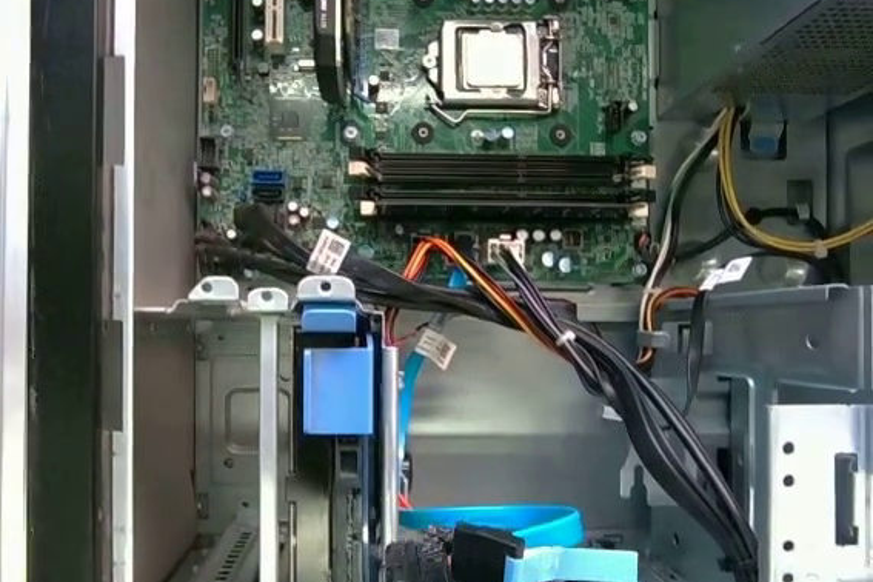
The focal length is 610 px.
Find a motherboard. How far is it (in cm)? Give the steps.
Pixel: (396, 99)
Edges: (199, 119), (648, 119)
Size in the image = 648 - 199 = 449 px
Physical size ~ 24.4 cm
Depth = focal length * physical size / size in the image = 610 * 24.4 / 449 = 33.1 cm
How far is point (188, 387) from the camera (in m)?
0.32
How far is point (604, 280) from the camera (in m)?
0.33
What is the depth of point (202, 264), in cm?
31.3
